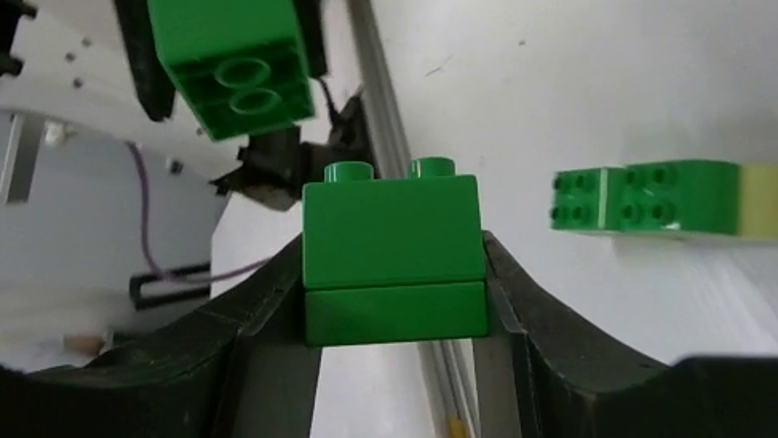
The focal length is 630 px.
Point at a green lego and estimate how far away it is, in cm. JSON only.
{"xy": [221, 5], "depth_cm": 14.7}
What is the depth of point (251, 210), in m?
1.002
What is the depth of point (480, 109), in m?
0.500
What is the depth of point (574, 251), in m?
0.384
